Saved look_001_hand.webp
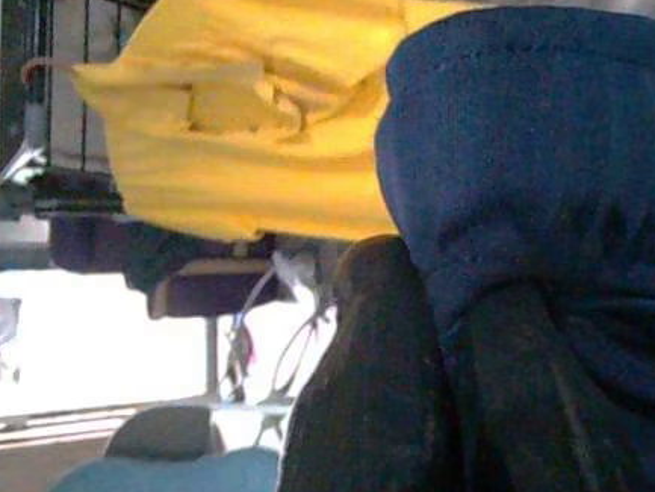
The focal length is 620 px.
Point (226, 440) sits 1062 millimeters from the camera.
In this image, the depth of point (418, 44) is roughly 80 millimeters.
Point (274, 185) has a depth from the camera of 901 millimeters.
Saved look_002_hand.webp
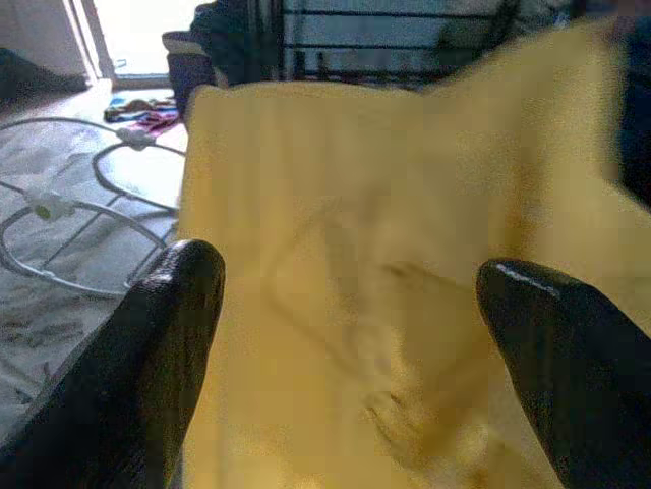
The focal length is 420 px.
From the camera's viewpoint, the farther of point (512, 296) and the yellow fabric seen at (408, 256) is the yellow fabric seen at (408, 256).
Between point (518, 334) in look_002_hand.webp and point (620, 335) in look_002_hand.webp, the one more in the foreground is point (620, 335) in look_002_hand.webp.
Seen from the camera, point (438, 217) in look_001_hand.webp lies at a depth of 75 millimeters.
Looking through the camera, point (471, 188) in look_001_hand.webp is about 73 millimeters away.
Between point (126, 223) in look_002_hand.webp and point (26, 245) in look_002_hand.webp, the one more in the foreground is point (126, 223) in look_002_hand.webp.
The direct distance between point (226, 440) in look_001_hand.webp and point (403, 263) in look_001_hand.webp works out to 1051 millimeters.
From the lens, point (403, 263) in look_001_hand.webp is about 78 millimeters away.
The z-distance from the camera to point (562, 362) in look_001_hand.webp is 62 millimeters.
